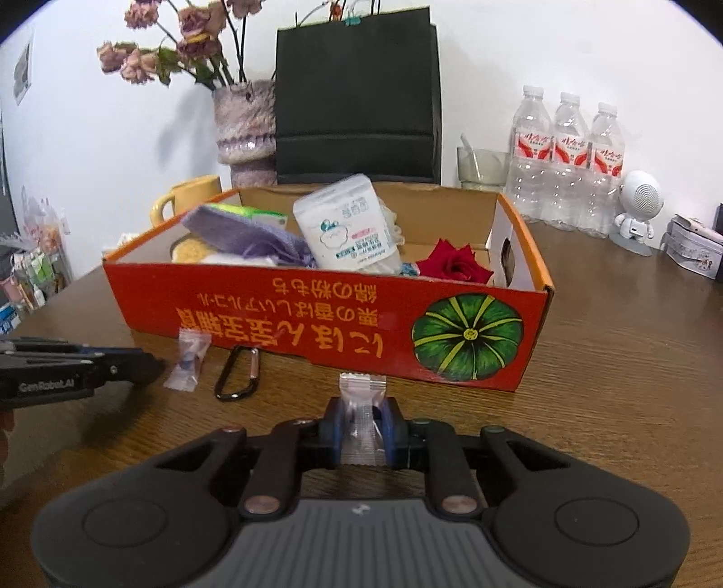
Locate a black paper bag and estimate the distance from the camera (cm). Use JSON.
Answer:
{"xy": [356, 99], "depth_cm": 40.3}

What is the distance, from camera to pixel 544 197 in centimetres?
44.7

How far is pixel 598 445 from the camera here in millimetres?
148

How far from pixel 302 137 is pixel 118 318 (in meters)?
0.37

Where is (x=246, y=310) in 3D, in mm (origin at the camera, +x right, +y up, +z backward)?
(-72, 10, -200)

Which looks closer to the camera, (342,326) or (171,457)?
(171,457)

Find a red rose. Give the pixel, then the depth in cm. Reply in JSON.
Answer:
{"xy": [454, 267], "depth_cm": 23.4}

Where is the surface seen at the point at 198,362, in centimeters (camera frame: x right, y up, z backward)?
(-11.4, -2.5, -21.2)

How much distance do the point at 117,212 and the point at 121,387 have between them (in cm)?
103.1

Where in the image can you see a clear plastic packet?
(361, 388)

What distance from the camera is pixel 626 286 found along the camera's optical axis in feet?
0.98

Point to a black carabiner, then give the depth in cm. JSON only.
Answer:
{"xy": [239, 375], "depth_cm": 21.0}

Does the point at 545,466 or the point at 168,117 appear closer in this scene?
the point at 545,466

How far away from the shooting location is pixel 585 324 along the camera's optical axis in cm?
24.3

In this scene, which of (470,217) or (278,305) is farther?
(470,217)

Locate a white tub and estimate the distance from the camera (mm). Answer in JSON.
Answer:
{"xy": [348, 230], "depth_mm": 245}

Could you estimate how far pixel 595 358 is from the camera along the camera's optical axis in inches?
8.16

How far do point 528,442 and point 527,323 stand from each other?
0.09 m

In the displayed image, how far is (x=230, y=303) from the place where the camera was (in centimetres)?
20.0

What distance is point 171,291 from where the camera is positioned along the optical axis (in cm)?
20.9

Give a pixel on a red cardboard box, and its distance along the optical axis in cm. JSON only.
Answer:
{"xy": [316, 316], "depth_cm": 18.9}

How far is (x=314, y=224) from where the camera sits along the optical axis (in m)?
0.24

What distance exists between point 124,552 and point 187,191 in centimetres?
56.2
